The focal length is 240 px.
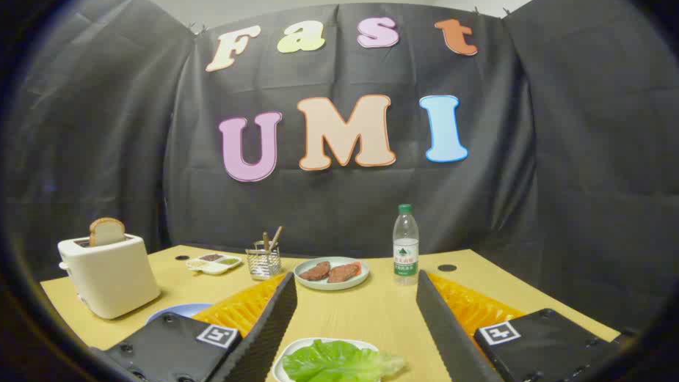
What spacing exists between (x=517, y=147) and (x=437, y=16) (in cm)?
91.3

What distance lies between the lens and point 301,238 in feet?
3.284

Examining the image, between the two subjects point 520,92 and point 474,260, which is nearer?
point 474,260

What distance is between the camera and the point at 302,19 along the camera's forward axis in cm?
99.4

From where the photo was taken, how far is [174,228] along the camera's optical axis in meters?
1.007

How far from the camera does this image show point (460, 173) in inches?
34.57

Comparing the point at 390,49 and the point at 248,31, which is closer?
the point at 390,49

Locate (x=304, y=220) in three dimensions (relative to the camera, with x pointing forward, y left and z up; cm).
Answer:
(99.7, 14.9, -14.1)

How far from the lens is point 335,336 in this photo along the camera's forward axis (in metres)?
0.370

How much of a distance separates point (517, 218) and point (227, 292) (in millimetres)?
1099

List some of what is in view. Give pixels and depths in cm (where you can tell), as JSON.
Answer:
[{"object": "small white tray", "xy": [287, 380]}, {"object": "wire holder", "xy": [263, 260]}, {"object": "green lettuce leaf", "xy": [340, 364]}, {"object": "white toaster", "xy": [110, 274]}, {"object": "small sauce dish", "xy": [213, 263], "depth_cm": 71.9}, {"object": "blue plate", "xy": [180, 311]}]

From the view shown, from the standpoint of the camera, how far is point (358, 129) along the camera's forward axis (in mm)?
956

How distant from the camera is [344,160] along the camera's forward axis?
3.168ft

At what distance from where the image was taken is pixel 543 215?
0.753m

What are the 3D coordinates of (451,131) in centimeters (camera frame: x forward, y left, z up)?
(89.3, -45.9, 28.2)

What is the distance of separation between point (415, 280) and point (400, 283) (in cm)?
4.2

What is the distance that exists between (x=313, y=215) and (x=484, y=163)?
0.743 m

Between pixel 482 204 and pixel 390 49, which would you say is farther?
pixel 390 49
